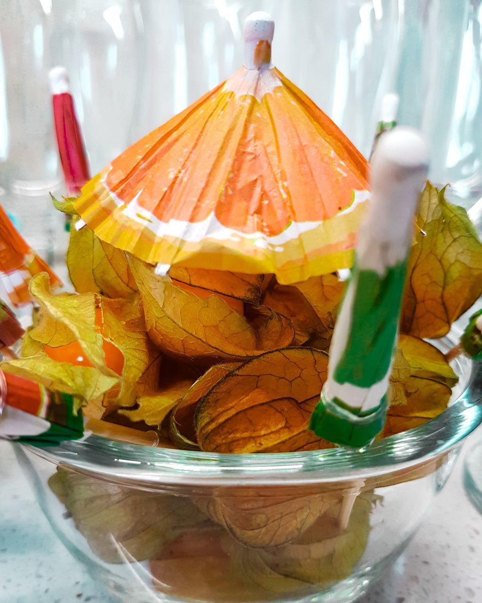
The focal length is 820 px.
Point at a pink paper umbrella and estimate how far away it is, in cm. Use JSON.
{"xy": [68, 133], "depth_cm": 24.7}
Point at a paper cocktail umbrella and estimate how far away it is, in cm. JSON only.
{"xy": [372, 298], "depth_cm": 14.9}
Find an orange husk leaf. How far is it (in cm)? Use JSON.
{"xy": [202, 323], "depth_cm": 19.5}
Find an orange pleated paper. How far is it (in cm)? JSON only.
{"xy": [236, 185], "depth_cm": 18.4}
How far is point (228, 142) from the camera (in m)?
0.190
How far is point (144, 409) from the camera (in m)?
0.189
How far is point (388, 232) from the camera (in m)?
0.142
